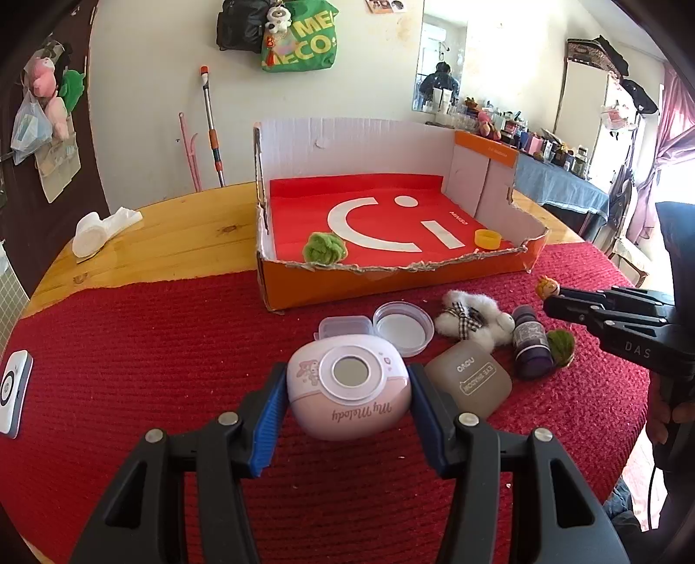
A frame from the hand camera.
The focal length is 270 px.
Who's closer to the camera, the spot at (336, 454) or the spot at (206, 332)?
The spot at (336, 454).
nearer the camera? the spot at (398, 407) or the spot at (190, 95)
The spot at (398, 407).
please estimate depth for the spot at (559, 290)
About 0.152m.
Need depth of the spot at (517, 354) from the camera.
About 0.153m.
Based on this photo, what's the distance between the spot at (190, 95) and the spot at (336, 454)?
About 1.563m.
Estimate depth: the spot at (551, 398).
About 0.140m.
